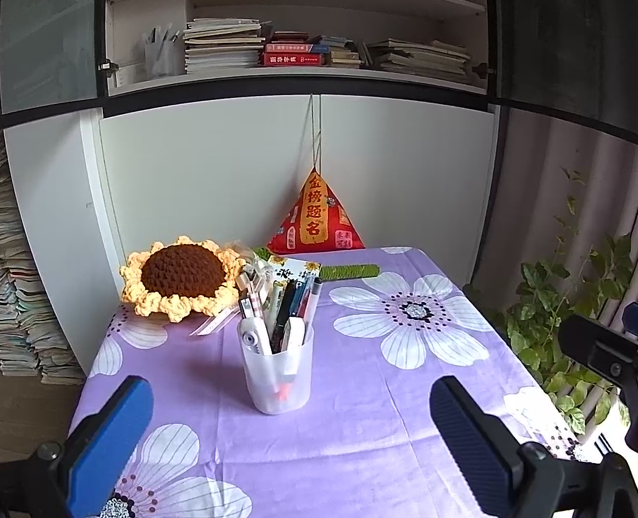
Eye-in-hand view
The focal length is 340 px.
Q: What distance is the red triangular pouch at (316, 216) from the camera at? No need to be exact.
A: roughly 717 millimeters
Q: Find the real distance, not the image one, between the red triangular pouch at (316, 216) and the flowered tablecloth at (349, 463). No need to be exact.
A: roughly 522 millimeters
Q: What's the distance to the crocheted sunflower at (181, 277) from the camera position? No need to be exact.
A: roughly 456 millimeters
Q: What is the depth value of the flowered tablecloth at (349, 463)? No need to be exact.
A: roughly 281 millimeters
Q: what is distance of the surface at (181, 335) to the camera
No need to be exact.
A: roughly 442 millimeters
